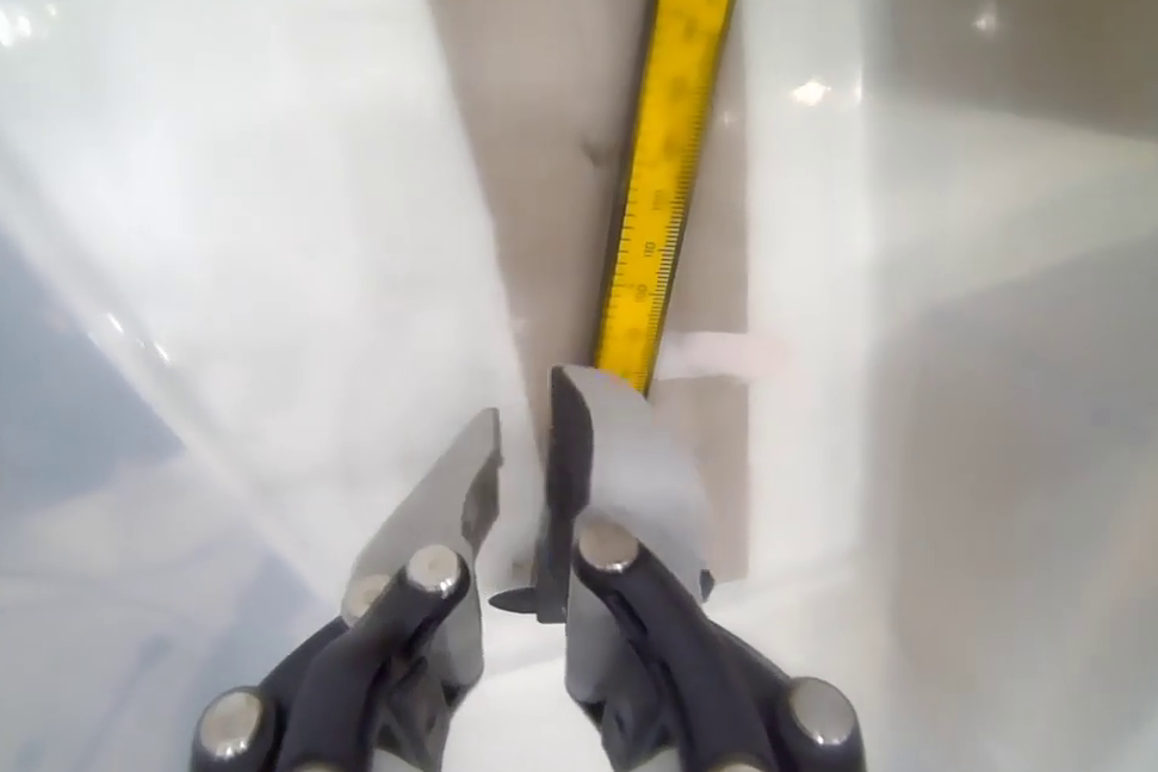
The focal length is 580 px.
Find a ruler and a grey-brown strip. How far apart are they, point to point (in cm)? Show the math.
Ruler: pixel (668, 115), depth ≈ 10.9 cm
Grey-brown strip: pixel (509, 55), depth ≈ 10.8 cm
Difference across the image ≈ 3.2 cm
Depth difference = 10.9 - 10.8 = 0.1 cm
Total distance = sqrt(difference across the image^2 + depth difference^2) = sqrt(3.2^2 + 0.1^2) = 3.2 cm
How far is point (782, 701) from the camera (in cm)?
7.0
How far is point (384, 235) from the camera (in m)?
0.125
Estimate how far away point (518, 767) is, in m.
0.265
